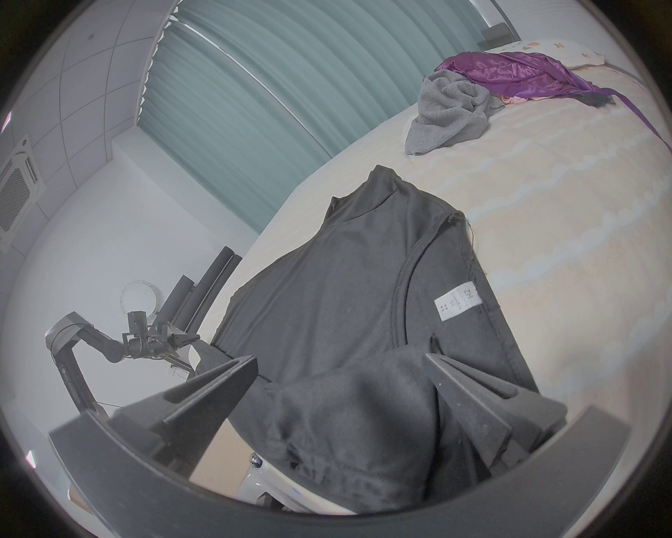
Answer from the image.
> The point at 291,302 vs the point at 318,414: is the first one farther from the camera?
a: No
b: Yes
b
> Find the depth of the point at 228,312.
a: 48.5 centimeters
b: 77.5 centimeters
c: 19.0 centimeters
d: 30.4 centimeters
a
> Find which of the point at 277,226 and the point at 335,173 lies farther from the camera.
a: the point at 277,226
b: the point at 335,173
a
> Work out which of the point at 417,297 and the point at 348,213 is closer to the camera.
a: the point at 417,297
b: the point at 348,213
a
